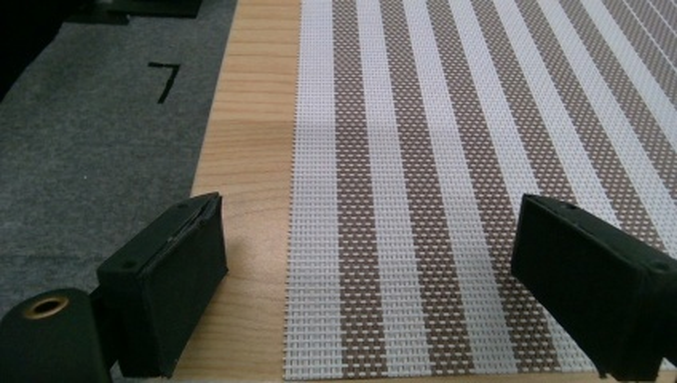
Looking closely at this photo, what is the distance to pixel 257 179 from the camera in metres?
0.119

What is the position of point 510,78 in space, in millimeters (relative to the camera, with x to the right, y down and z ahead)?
(70, -46, 141)

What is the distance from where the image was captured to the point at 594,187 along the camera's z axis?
0.118 m

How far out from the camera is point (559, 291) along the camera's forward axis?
7.4 cm

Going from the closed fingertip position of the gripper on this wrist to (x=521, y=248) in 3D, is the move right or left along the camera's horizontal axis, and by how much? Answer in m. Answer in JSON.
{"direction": "right", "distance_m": 0.036}

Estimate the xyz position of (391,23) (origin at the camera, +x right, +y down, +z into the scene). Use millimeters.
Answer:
(24, -76, 156)

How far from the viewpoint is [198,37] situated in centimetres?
117.9

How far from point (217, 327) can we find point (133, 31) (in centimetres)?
141.5

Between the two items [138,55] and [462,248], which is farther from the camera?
[138,55]

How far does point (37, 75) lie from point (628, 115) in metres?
1.452

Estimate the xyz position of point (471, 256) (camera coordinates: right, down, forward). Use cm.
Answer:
(4.1, 2.0, 10.6)

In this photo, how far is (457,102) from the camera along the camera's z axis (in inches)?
5.31

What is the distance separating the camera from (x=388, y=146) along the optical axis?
0.410ft

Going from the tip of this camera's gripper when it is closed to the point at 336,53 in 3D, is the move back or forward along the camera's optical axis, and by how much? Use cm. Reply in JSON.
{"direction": "forward", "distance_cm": 3.4}

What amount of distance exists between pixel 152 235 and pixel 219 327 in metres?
0.040

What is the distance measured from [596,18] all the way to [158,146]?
1006 millimetres

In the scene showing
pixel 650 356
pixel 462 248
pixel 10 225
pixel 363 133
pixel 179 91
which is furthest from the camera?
pixel 179 91

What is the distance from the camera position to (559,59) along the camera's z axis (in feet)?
0.484

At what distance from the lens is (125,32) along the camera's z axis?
3.883 feet

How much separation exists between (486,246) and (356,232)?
0.040 metres

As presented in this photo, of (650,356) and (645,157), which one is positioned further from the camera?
(645,157)

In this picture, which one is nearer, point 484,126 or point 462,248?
point 462,248

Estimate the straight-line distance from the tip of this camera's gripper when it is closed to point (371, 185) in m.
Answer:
0.010

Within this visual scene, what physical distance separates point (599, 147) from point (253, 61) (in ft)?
0.454

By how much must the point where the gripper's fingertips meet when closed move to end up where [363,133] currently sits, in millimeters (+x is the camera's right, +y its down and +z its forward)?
(-1, -29, 14)

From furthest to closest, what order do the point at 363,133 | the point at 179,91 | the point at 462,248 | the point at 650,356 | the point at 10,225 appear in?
the point at 179,91
the point at 10,225
the point at 363,133
the point at 462,248
the point at 650,356

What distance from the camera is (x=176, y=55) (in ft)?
3.725
